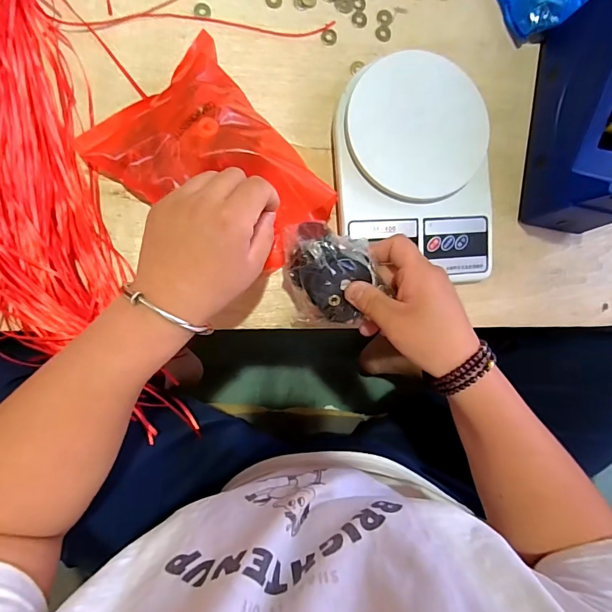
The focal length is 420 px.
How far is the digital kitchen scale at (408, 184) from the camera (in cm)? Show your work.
Edge pixels: (449, 59), (450, 279)
Physical size ≈ 20.9 cm
Size in pixels = √((450 − 449)² + (279 − 59)²) = 220 px
Distance = focal length × physical size ÷ size in pixels = 420 × 20.9 ÷ 220 = 39.9 cm
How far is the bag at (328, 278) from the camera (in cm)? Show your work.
Edge pixels: (283, 285), (387, 285)
Physical size ≈ 8.7 cm
Size in pixels = 387 − 283 = 104 px
Distance = focal length × physical size ÷ size in pixels = 420 × 8.7 ÷ 104 = 35.1 cm
